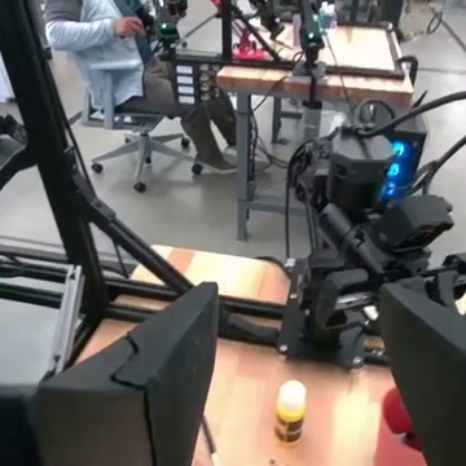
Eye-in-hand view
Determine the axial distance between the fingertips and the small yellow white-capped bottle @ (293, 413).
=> 27.8 centimeters.
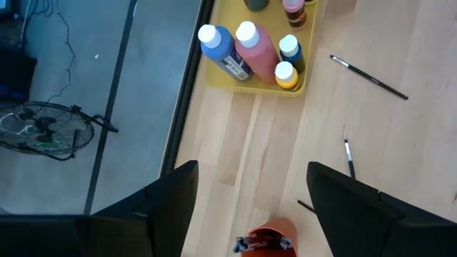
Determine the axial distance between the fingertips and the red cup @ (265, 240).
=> 16.8 centimeters.
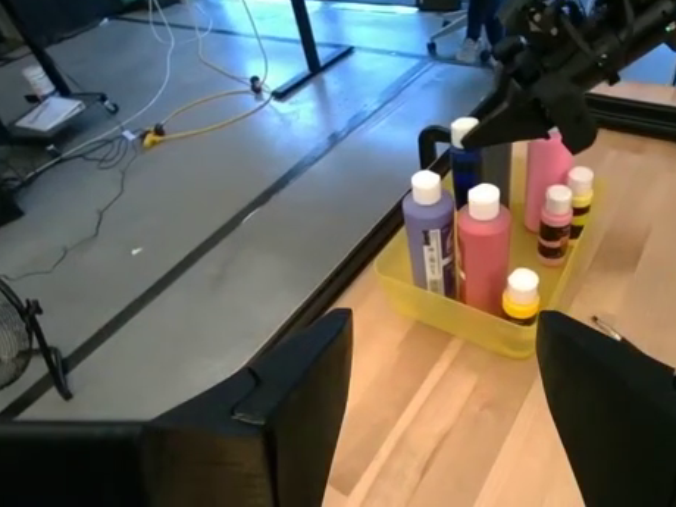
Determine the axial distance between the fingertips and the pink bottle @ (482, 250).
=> 30.8 centimeters.
